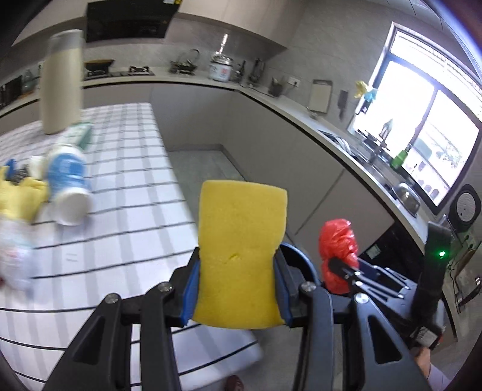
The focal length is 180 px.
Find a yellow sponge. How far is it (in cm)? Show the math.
Position in the image: (241, 256)
Edges: (199, 252), (273, 257)
Size in the image = √((273 − 199)² + (257 − 252)²) = 74 px
Physical size ≈ 4.3 cm
Depth = focal length × physical size ÷ size in the image = 180 × 4.3 ÷ 74 = 10.5 cm
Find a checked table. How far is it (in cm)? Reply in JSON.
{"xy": [120, 210], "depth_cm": 17.9}
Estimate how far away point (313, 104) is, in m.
1.554
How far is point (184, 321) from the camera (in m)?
0.063
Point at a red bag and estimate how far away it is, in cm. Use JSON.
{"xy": [337, 250], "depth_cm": 18.7}
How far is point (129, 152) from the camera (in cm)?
25.6
